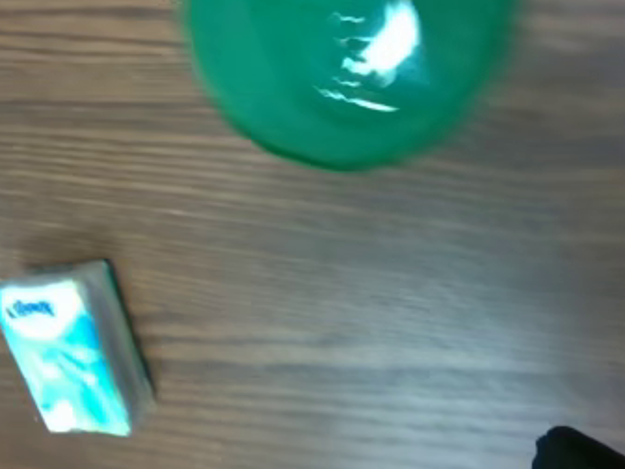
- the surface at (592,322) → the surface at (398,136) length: 13 cm
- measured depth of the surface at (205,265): 24 cm
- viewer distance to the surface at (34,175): 25 cm
